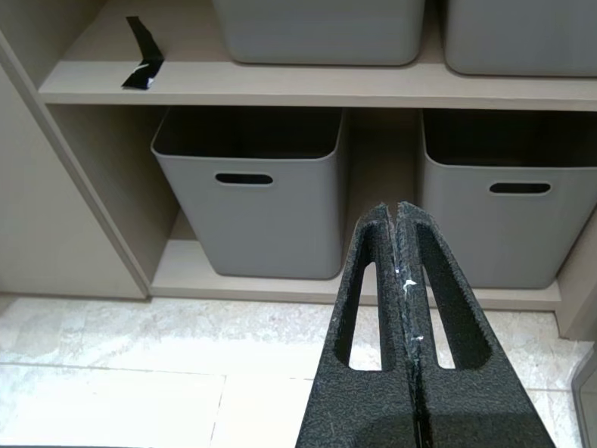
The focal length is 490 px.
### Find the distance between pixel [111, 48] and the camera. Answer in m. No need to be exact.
About 0.65 m from the camera.

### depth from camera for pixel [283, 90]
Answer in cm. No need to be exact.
The depth is 56 cm.

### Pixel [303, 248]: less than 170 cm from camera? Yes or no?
Yes

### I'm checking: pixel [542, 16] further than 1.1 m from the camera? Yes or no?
No

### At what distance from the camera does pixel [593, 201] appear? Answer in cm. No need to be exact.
Close to 61 cm.

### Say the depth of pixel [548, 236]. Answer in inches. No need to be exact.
It's 27 in away.

